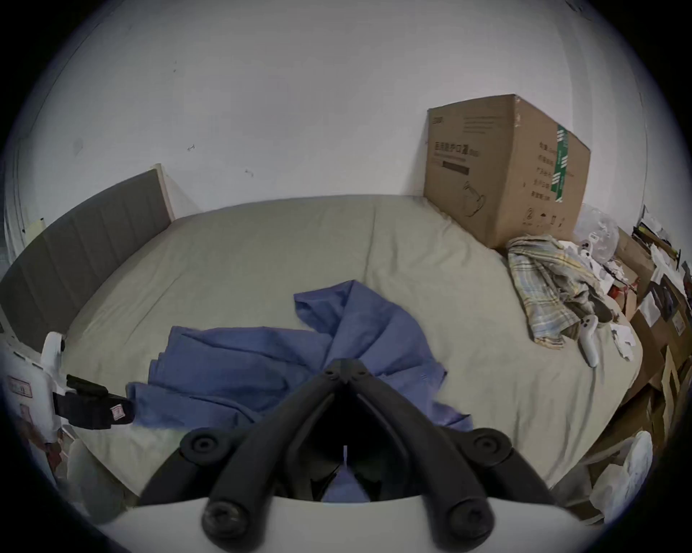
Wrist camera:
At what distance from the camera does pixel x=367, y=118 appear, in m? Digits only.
0.784
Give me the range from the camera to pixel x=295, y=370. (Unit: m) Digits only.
0.247
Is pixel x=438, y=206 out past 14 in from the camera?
Yes
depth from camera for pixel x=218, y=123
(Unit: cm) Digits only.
70.7
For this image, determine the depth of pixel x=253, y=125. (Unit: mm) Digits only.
749
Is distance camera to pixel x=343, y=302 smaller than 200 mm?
No
